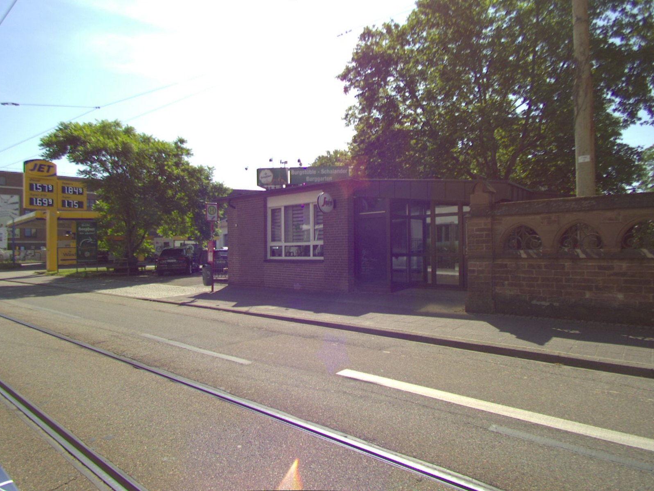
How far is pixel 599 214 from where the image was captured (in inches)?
308

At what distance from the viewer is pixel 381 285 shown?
12.1 m

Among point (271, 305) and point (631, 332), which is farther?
point (271, 305)

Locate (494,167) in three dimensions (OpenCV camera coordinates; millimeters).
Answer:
(11383, -5149, 28888)

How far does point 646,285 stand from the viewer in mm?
7395

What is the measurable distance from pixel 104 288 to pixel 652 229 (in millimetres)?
18802

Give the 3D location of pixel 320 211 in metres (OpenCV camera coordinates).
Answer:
(-0.25, -1.10, 13.78)

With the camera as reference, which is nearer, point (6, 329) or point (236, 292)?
point (6, 329)

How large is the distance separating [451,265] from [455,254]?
54 cm

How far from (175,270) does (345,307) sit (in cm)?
1473

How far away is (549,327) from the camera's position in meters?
7.59

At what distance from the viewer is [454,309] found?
374 inches

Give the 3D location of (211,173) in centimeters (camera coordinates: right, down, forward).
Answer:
(-771, -467, 2658)

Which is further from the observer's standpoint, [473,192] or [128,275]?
[128,275]

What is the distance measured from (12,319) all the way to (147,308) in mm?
3104

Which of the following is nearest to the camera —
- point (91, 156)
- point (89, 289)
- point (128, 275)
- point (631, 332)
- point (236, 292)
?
point (631, 332)

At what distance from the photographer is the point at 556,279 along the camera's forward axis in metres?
8.16

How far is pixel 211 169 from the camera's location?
2640 cm

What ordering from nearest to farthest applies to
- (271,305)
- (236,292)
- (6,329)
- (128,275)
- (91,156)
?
(6,329), (271,305), (236,292), (91,156), (128,275)

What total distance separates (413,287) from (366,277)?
153 centimetres

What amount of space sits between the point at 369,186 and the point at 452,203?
2799mm

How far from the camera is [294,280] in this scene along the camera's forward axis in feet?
45.2

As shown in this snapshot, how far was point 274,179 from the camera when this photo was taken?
47.4 ft
